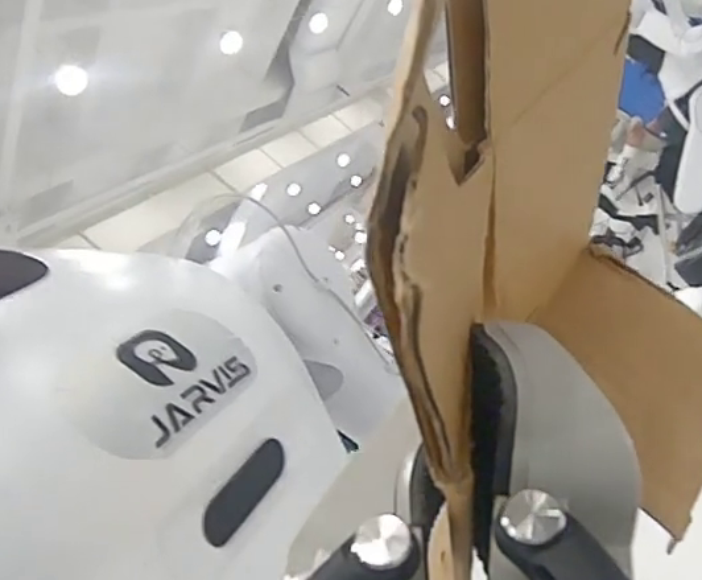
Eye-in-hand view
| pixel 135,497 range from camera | 0.263 m. |
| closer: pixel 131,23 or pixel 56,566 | Pixel 56,566. |
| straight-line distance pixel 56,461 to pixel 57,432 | 0.012 m. |
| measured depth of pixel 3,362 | 0.286 m. |
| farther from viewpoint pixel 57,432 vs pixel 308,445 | Pixel 308,445. |
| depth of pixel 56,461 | 0.261 m. |
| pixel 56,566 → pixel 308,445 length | 0.153 m. |
